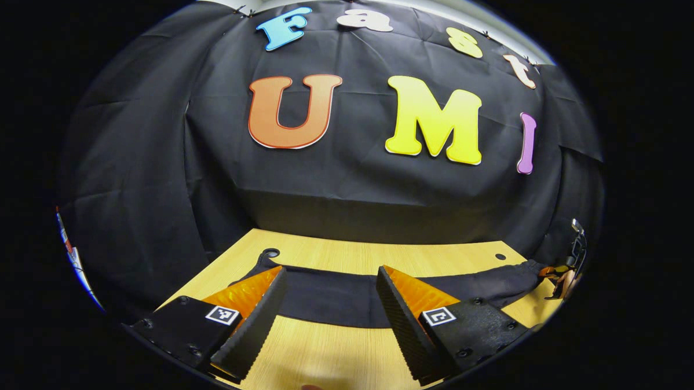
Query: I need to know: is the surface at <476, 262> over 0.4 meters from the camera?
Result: Yes.
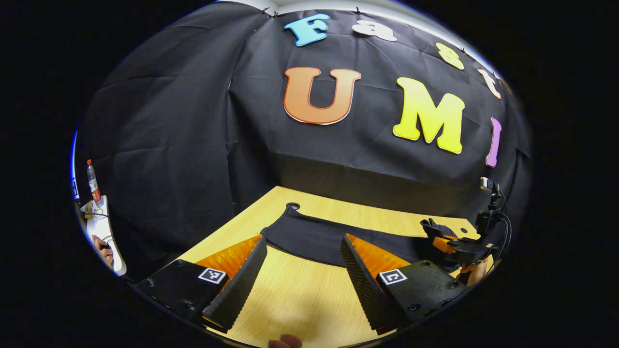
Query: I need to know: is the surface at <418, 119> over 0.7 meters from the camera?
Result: No.
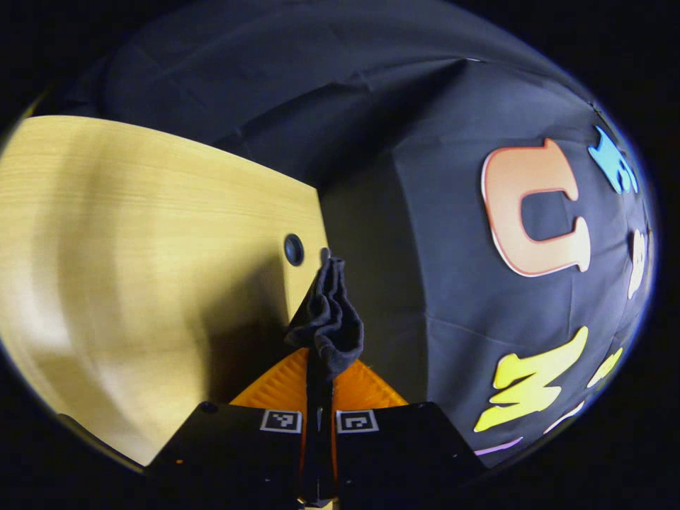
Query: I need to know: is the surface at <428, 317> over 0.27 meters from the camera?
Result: Yes.
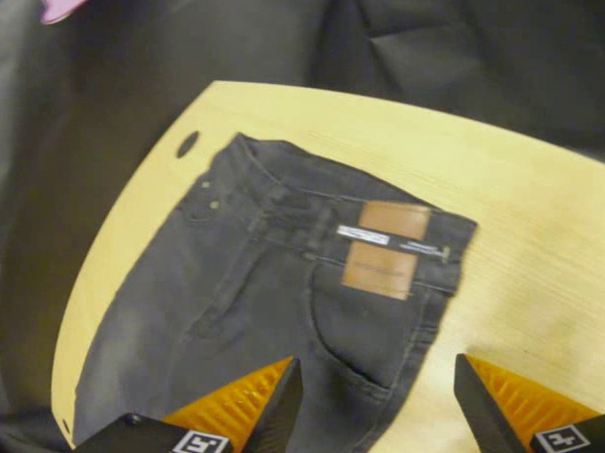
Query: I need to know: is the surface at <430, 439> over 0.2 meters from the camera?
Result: No.
